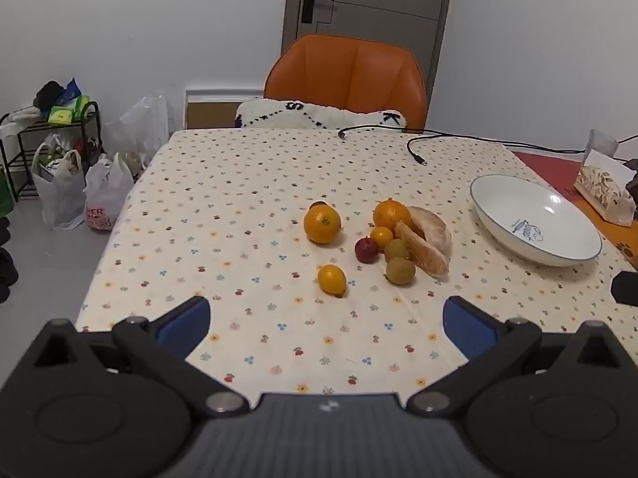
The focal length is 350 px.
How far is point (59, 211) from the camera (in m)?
1.36
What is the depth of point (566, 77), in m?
0.98
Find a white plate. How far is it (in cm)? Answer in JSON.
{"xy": [531, 218], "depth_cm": 46.3}
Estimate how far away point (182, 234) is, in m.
0.35
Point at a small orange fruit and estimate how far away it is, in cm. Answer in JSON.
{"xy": [388, 212], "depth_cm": 37.8}
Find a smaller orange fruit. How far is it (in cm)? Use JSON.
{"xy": [331, 278], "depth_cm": 30.6}
